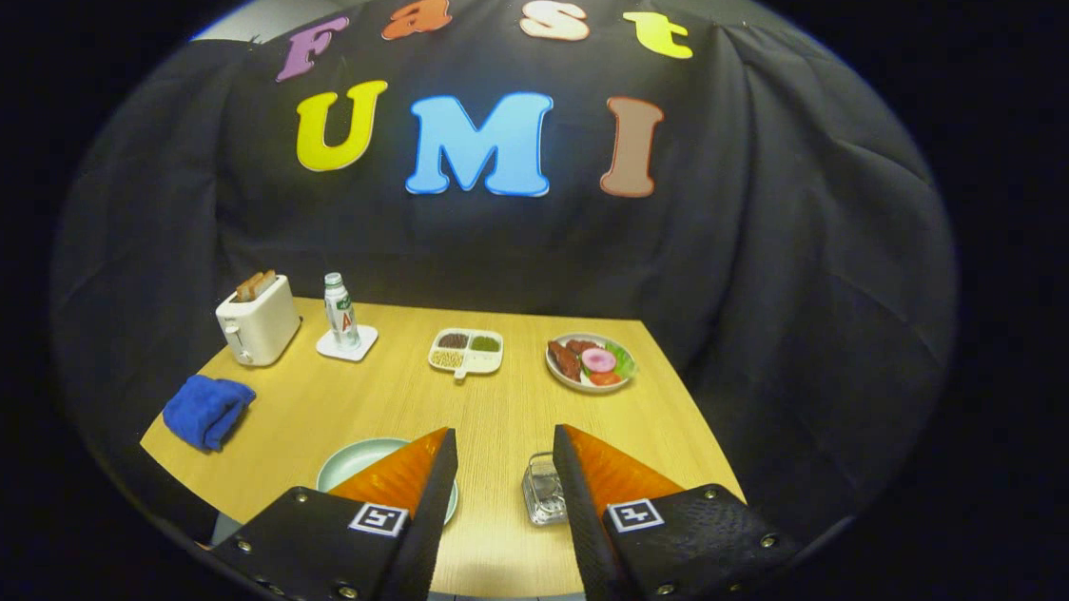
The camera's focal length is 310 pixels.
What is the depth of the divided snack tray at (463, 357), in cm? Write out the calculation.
Real size ~ 16.5 cm
Edge pixels: (429, 350), (501, 358)
Size in the image = sqrt((501 - 429)**2 + (358 - 350)**2) = 72 px
Distance = focal length * real size / size in the image = 310 * 16.5 / 72 = 71.0 cm
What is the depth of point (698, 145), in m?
0.58
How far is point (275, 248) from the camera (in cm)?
82.0
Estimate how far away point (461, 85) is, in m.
0.56
